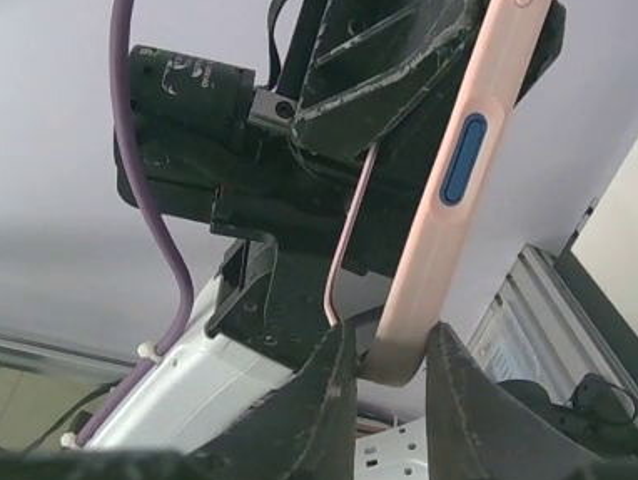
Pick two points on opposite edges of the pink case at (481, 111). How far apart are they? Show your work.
True span ≈ 1.0 cm
Opposite edges: (454, 102), (505, 120)
Apparent span = sqrt((505 - 454)^2 + (120 - 102)^2) = 54 px
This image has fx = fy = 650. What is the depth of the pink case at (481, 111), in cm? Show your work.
Distance from the camera = focal length * true span / apparent span = 650 * 1.0 / 54 = 12.0 cm
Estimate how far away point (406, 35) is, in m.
0.18
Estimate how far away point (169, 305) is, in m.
0.72
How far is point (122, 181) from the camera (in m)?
0.28
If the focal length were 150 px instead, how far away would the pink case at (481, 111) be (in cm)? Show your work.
Distance from the camera = focal length * true span / apparent span = 150 * 1.0 / 54 = 2.8 cm
